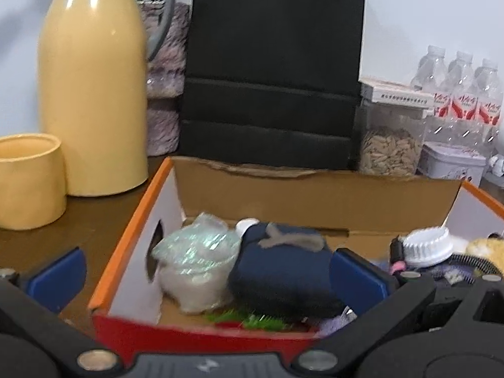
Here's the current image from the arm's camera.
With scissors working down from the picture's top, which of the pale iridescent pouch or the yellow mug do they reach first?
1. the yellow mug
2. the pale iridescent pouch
1
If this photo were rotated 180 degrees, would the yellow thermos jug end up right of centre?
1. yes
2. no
1
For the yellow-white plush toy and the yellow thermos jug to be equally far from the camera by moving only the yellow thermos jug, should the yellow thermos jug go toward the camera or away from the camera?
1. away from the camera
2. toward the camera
2
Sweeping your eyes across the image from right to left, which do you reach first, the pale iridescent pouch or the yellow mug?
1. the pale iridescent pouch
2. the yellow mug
1
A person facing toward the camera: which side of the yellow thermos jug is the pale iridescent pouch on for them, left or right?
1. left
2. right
1
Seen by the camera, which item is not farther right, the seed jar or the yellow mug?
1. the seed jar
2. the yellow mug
2
